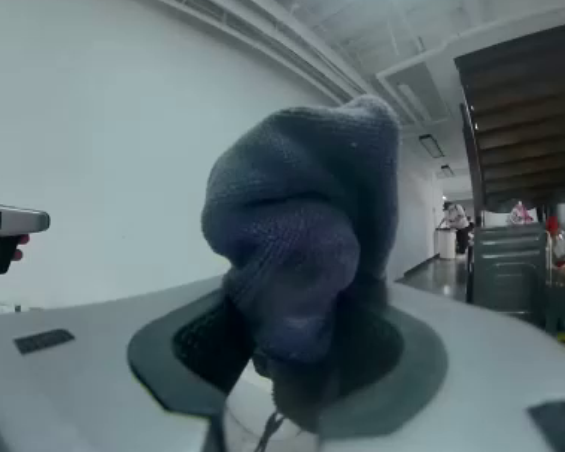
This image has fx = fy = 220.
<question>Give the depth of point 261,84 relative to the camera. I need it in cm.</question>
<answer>156.1 centimetres</answer>
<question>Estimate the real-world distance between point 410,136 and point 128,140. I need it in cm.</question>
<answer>365.1 centimetres</answer>
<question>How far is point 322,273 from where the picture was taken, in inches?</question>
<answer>3.1 inches</answer>
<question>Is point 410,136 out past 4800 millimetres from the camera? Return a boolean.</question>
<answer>false</answer>
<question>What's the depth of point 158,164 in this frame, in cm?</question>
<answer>113.0 centimetres</answer>
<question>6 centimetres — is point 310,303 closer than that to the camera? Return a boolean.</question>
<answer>false</answer>
